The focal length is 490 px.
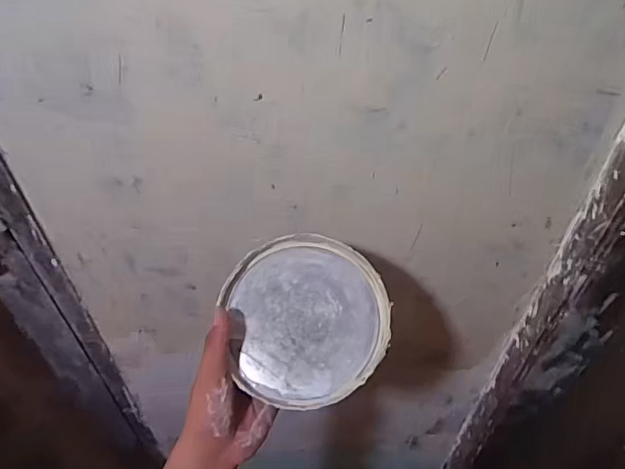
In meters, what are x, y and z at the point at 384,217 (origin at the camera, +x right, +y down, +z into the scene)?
(0.077, -0.018, 0.518)

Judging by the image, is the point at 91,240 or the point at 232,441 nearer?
the point at 232,441

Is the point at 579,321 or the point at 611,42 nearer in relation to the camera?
the point at 611,42

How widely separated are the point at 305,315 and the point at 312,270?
0.042 meters

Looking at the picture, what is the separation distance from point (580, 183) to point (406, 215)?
0.588 feet

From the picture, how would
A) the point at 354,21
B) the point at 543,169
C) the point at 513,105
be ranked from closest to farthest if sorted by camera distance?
the point at 354,21, the point at 513,105, the point at 543,169

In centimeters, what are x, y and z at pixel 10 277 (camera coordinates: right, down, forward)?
(-35.6, 5.1, 60.0)

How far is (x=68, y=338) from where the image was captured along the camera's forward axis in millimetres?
702

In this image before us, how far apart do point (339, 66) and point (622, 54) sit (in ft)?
0.767

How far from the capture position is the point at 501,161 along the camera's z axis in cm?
46.5

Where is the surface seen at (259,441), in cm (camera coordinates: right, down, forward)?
(-4.5, 18.0, 42.8)

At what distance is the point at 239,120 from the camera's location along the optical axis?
0.441m

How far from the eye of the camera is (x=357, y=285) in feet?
1.489

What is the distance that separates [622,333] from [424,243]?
0.884ft

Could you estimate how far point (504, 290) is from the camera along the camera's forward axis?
60.6 cm

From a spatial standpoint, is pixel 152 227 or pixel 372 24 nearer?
pixel 372 24

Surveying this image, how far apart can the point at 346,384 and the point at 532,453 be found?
590mm

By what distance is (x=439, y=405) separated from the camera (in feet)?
2.735

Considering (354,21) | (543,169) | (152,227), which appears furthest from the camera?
(152,227)

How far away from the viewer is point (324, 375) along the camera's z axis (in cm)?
42.5

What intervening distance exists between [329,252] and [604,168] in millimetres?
283

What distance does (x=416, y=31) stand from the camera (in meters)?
0.379

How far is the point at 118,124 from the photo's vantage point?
449 mm
